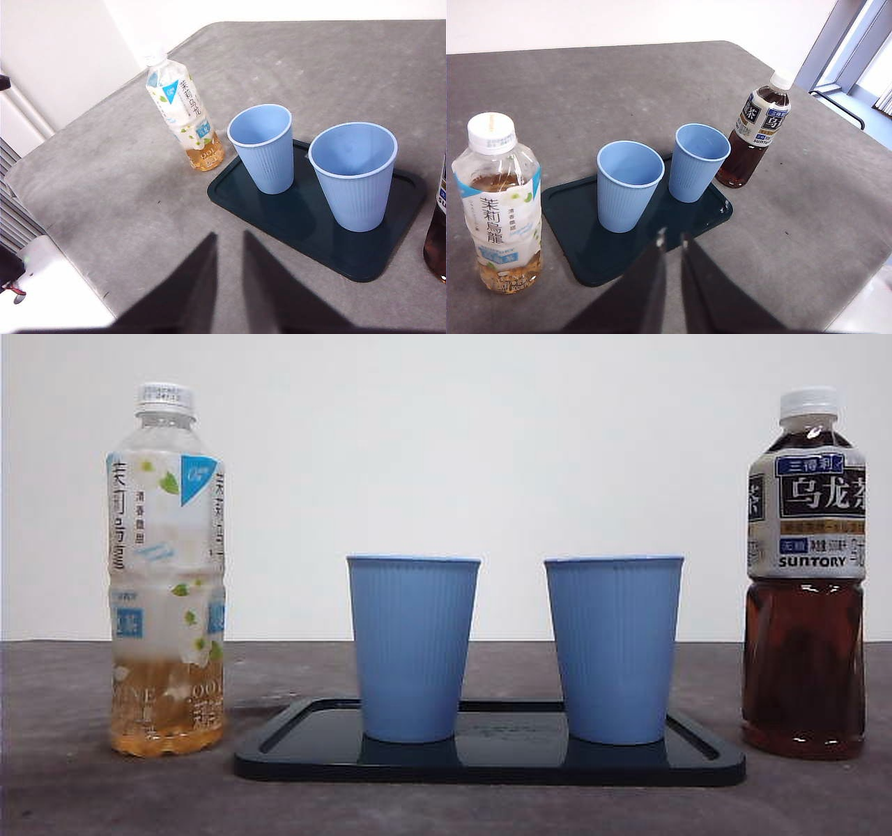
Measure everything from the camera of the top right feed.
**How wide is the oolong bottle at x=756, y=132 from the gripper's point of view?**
6.1 centimetres.

